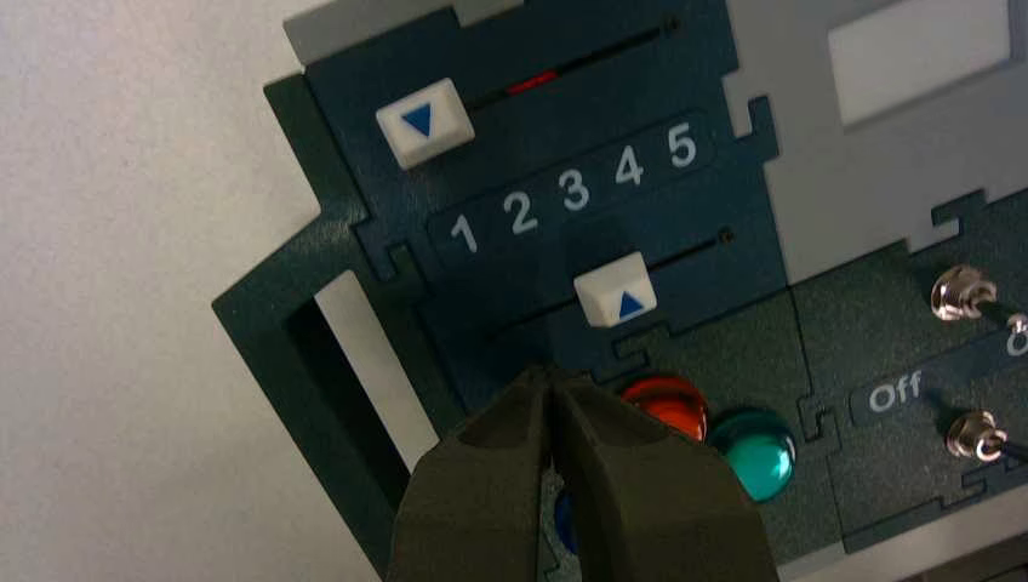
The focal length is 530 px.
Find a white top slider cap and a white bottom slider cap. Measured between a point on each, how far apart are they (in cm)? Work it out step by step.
White top slider cap: at (426, 125), depth ~ 11.1 cm
White bottom slider cap: at (616, 290), depth ~ 13.3 cm
Difference across the image ~ 5.7 cm
Depth difference = 13.3 - 11.1 = 2.2 cm
Straight-line distance = sqrt(difference across the image**2 + depth difference**2) = sqrt(5.7**2 + 2.2**2) = 6.1 cm
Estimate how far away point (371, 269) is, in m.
0.133
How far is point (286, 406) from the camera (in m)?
0.142
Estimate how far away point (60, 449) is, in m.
0.227
